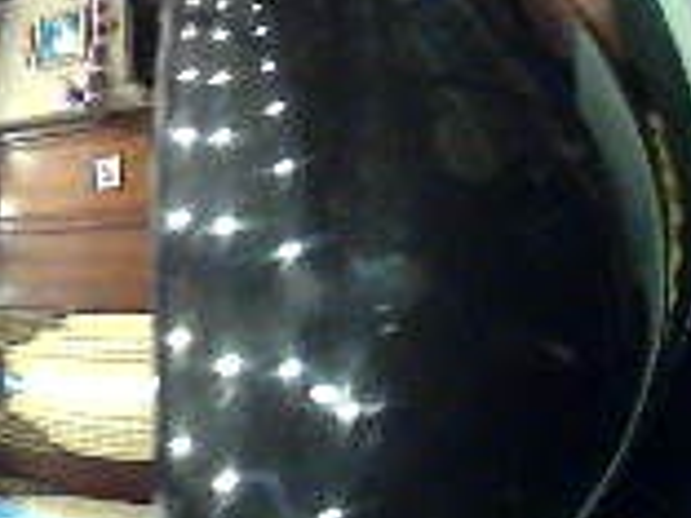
Question: how far away is pixel <46, 387> from the camera in this shot
Reply in plain English.
Answer: 2.90m or so.

Question: Tell me the distance between the camera and pixel <99, 6>. Reply in plain English.
Answer: Close to 2.84m.

Question: If you stretched a string from pixel <59, 449> straight to pixel <59, 369>, how long would it be? Reply in plain English.
Answer: roughly 1.02m

Question: Find the depth of pixel <108, 42>. Reply in plain English.
Answer: About 2.93m.

Question: Guess how far pixel <59, 369> is from the lens. Reply in plain English.
Answer: It's 2.95m away.

Question: Determine whether pixel <81, 329> is located at a distance greater than 1m from the camera. Yes or no?
Answer: Yes.

Question: please estimate depth for pixel <15, 427>
Reply in plain English.
Answer: 2.78m or so.

